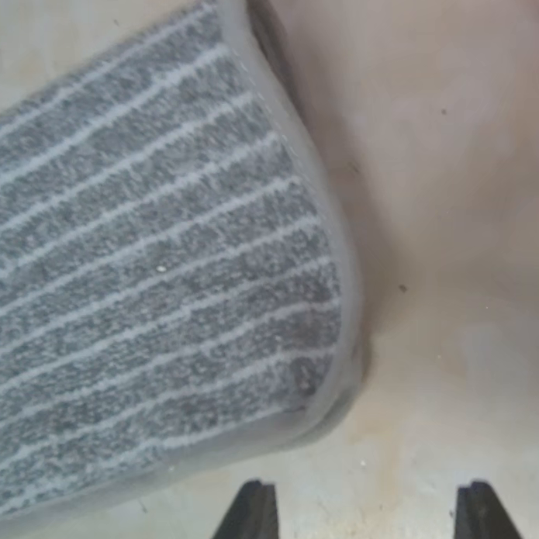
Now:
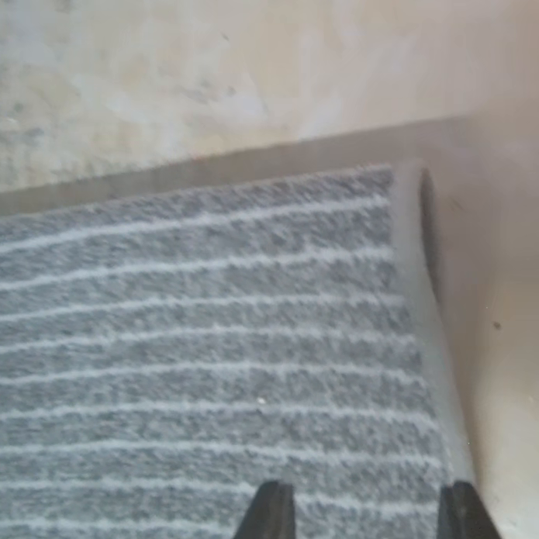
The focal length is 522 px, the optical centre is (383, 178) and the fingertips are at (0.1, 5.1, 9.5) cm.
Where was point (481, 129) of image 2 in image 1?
[372, 90]
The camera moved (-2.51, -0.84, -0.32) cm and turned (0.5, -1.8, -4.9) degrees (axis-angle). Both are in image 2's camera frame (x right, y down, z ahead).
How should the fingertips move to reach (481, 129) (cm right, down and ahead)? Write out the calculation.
Match in image 1: (372, 90)
Lens distortion: small
Without the rotation = (372, 90) rotated by (-0.5, 1.8, 4.9) degrees = (396, 95)
Parallax in x = 396 - 481 = -85 px
Pixels from centre = 396 - 383 = 13 px
Depth = (focal length * move right - pixels from centre * move ahead) / parallax = (522 * (-2.51) - 13 * (-0.32)) / (-85) = (-1310.22 - (-4.16)) / (-85) = -1306.06 / (-85) = 15.4 cm
Right of the camera = (x - centre x) * depth / focal length = (481 - 383) * 15.4 / 522 = 2.9 cm
Down from the camera = (y - centre y) * depth / focal length = (129 - 178) * 15.4 / 522 = -1.4 cm
Offset = (right, down, depth) - fingertips = (2.9, -1.4, 15.4) - (0.1, 5.1, 9.5) = (2.8, -6.5, 5.9) cm
Between the fingers? no
